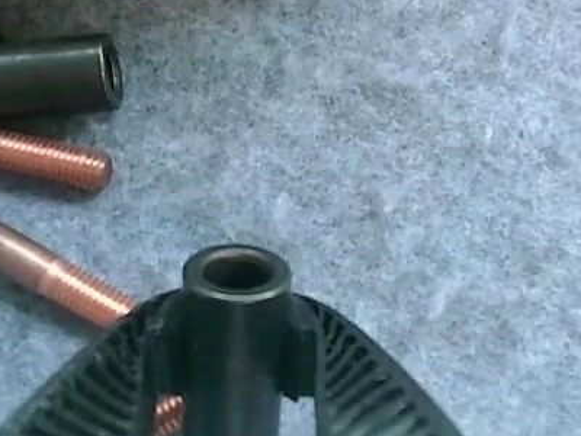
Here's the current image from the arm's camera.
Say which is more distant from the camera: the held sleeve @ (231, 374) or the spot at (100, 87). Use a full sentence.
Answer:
Depth comparison of the held sleeve @ (231, 374) and the spot at (100, 87): the farther is the spot at (100, 87).
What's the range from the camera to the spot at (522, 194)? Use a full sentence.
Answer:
Seen from the camera, the spot at (522, 194) lies at a depth of 15.2 centimeters.
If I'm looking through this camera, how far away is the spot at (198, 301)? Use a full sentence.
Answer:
In camera coordinates, the spot at (198, 301) has a depth of 11.2 centimeters.
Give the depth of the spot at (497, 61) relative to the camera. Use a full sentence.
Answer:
In camera coordinates, the spot at (497, 61) has a depth of 16.0 centimeters.
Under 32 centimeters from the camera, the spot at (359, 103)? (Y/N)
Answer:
Y
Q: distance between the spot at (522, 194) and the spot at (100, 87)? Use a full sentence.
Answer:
The segment joining the spot at (522, 194) and the spot at (100, 87) has a length of 10.1 centimeters.
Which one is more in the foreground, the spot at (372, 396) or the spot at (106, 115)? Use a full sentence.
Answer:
Of the spot at (106, 115) and the spot at (372, 396), the one nearer the lens is the spot at (372, 396).
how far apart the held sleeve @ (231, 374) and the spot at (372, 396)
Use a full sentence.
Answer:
The Euclidean distance from the held sleeve @ (231, 374) to the spot at (372, 396) measures 2.6 centimeters.
